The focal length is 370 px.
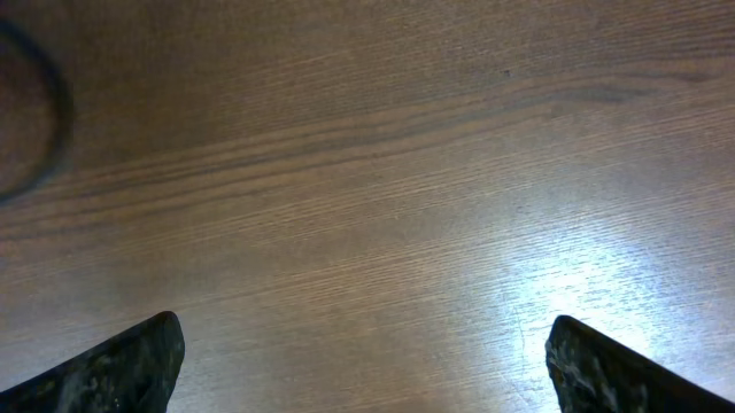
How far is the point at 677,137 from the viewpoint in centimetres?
24.7

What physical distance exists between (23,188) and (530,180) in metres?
0.341

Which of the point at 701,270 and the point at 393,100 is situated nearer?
the point at 393,100

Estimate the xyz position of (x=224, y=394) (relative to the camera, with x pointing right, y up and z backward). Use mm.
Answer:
(-105, -143, -278)

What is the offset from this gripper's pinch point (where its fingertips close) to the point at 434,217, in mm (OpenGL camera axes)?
(48, 26, -161)

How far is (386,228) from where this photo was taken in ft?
0.841

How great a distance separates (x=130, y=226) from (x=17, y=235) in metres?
0.078

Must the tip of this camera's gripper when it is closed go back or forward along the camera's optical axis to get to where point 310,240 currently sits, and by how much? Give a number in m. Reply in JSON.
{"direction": "forward", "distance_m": 0.162}

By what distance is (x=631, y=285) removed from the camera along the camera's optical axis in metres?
0.266

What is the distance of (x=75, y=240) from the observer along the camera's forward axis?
0.837 ft

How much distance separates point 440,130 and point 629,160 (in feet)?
0.430

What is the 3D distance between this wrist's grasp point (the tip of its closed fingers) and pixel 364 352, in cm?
19.3

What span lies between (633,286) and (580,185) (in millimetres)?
87

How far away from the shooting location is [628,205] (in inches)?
10.06

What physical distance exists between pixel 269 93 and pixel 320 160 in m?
0.054

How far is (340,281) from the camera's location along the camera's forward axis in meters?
0.263

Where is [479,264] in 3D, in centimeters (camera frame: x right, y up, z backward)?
(8.1, -4.2, -26.2)

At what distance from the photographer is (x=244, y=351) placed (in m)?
0.272

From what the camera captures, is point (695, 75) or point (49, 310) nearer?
point (695, 75)

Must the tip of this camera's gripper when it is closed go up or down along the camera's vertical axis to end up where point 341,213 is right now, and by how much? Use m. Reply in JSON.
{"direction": "up", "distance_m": 0.029}

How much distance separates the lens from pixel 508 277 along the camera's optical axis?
26.4 cm

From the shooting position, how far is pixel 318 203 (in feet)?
0.829

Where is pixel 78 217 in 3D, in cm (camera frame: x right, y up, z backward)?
(-19.5, -0.8, -25.2)

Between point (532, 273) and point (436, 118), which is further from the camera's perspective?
point (532, 273)

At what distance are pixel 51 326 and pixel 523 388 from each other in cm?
35.1
